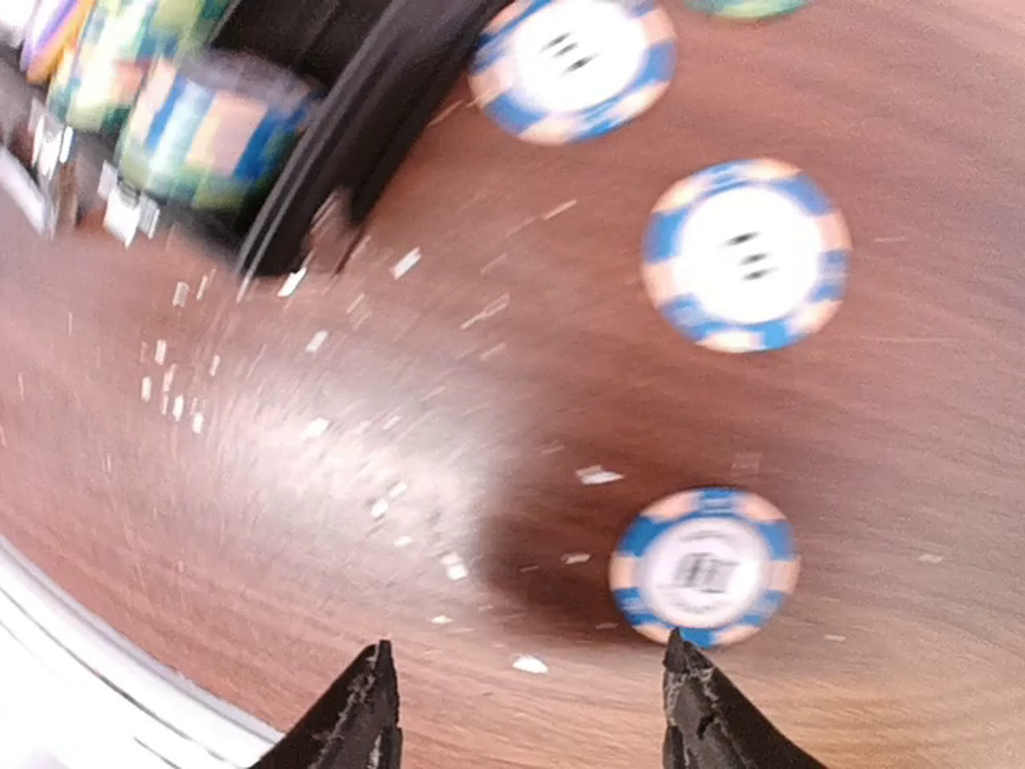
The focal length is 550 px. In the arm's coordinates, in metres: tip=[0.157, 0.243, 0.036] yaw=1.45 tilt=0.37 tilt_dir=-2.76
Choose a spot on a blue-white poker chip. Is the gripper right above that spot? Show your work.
Blue-white poker chip: pixel (702, 564)
Going straight down, the gripper lands at: (552, 599)
Gap right in the picture: about 0.035 m
Gap up in the picture: about 0.010 m
Picture right, in the arm's axes = (cos(yaw), sin(yaw)) = (cos(1.45), sin(1.45)) = (0.121, 0.993)
Picture up, in the arm's axes = (-sin(yaw), cos(yaw)) = (-0.993, 0.121)
Move = gap right * picture right + gap up * picture up = 0.035 * (0.121, 0.993) + 0.010 * (-0.993, 0.121) = (-0.006, 0.036) m
Target = tip + move = (0.157, 0.243) + (-0.006, 0.036) = (0.151, 0.279) m
Distance to move = sqrt((-0.006)^2 + 0.036^2) = 0.036 m
Lined up (within 0.02 m)? 0.036 >= 0.02, so no
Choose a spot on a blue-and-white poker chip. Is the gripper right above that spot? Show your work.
Blue-and-white poker chip: pixel (745, 247)
Going straight down, the gripper lands at: (552, 599)
Gap right in the picture: about 0.042 m
Gap up in the picture: about 0.081 m
Picture right, in the arm's axes = (cos(yaw), sin(yaw)) = (cos(1.45), sin(1.45)) = (0.121, 0.993)
Picture up, in the arm's axes = (-sin(yaw), cos(yaw)) = (-0.993, 0.121)
Move = gap right * picture right + gap up * picture up = 0.042 * (0.121, 0.993) + 0.081 * (-0.993, 0.121) = (-0.075, 0.052) m
Target = tip + move = (0.157, 0.243) + (-0.075, 0.052) = (0.082, 0.295) m
Distance to move = sqrt((-0.075)^2 + 0.052^2) = 0.091 m
Lined up (within 0.02 m)? 0.091 >= 0.02, so no
